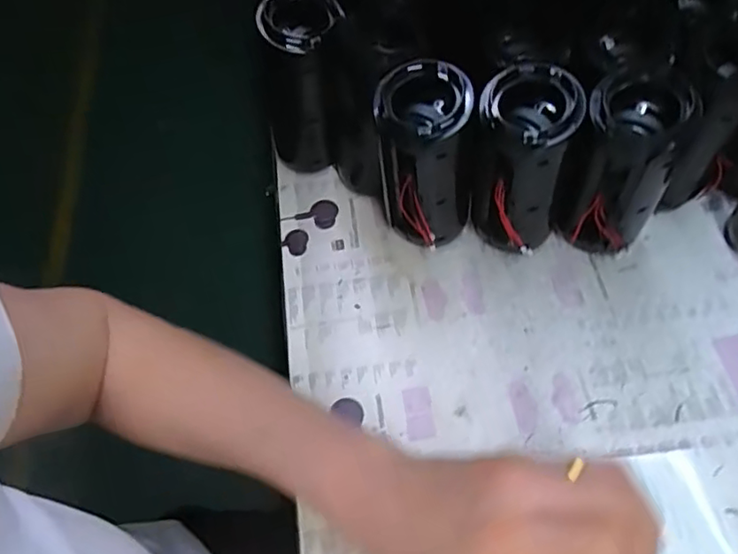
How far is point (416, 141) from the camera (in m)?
0.398
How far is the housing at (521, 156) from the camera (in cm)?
41.4
